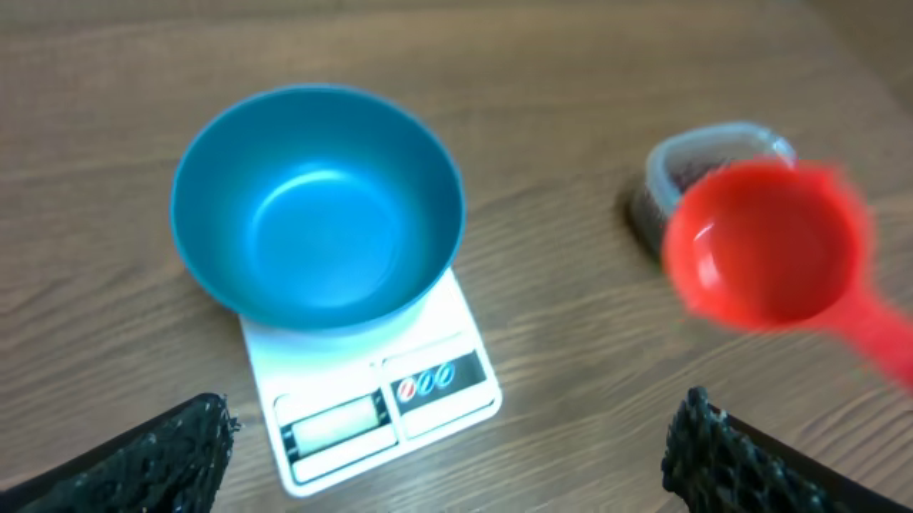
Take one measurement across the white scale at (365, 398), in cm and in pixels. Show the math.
Real size: about 15.1 cm
Opposite edges: (265, 410), (485, 355)
Size in pixels = sqrt((485 - 265)^2 + (410 - 355)^2) = 227 px
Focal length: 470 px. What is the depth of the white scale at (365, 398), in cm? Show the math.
Distance = focal length * real size / size in pixels = 470 * 15.1 / 227 = 31.3 cm
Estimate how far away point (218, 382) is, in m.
0.308
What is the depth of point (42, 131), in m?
0.357
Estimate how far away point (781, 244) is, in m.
0.183
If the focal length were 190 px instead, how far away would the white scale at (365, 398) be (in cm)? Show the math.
Distance = focal length * real size / size in pixels = 190 * 15.1 / 227 = 12.6 cm
